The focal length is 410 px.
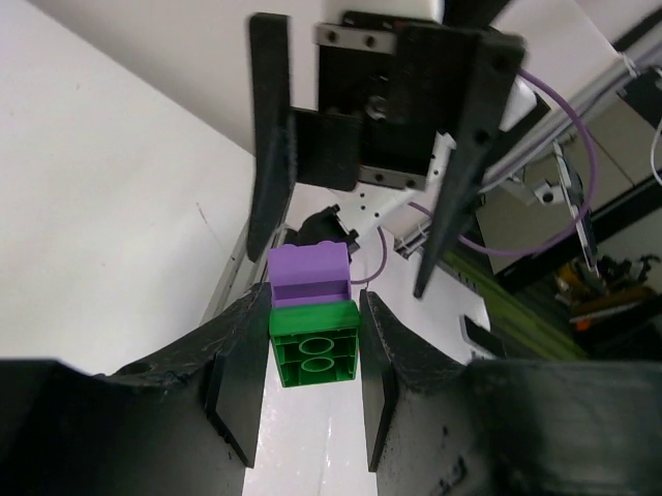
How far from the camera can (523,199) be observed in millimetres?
921

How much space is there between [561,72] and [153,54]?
74.2 centimetres

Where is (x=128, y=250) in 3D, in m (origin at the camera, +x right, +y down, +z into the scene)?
(-0.262, -0.002, 0.524)

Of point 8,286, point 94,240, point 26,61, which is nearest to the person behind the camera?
point 8,286

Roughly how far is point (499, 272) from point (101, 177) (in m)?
3.62

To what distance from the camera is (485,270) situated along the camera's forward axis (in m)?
3.52

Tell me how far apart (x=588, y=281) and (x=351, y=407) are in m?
4.52

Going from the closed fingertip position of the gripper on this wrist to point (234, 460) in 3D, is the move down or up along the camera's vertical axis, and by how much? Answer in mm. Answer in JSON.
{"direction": "down", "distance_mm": 31}

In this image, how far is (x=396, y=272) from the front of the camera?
35.44 inches

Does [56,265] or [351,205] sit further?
[351,205]

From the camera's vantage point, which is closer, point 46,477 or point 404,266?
point 46,477

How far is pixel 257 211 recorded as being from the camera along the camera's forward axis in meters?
0.21

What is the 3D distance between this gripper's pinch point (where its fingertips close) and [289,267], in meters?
0.02

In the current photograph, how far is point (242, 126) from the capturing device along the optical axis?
0.85 m

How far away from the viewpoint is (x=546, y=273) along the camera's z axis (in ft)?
11.20

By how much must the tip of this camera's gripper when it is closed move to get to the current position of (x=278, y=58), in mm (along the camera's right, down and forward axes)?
(-20, -112, 51)

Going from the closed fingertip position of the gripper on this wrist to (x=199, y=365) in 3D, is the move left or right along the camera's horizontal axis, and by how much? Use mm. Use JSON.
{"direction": "left", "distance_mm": 19}

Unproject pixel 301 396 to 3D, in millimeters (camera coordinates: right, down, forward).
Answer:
(-41, 199, 557)

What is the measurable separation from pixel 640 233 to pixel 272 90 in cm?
493.6

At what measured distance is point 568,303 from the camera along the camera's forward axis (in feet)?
14.19

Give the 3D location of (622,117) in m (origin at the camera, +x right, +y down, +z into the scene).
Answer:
(2.319, -1.072, 3.199)

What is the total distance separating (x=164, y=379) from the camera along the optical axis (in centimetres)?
6.5

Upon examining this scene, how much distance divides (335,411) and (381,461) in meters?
0.54

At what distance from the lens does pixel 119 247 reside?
0.52m

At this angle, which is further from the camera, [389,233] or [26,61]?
[389,233]

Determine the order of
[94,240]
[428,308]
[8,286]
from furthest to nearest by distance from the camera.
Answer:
1. [428,308]
2. [94,240]
3. [8,286]

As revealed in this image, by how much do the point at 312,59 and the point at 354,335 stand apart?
0.71m
